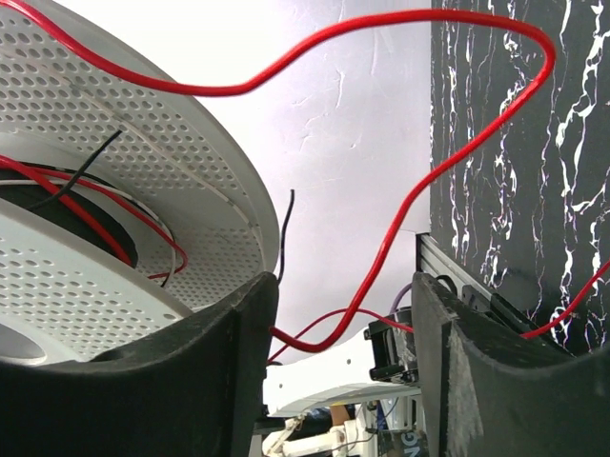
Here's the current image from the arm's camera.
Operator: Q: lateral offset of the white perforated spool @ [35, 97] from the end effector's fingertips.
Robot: 9.9 centimetres to the left
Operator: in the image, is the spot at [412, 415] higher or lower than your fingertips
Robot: lower
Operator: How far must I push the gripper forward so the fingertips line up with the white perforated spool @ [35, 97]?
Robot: 3.9 centimetres
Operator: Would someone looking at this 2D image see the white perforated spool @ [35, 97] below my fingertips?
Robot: no
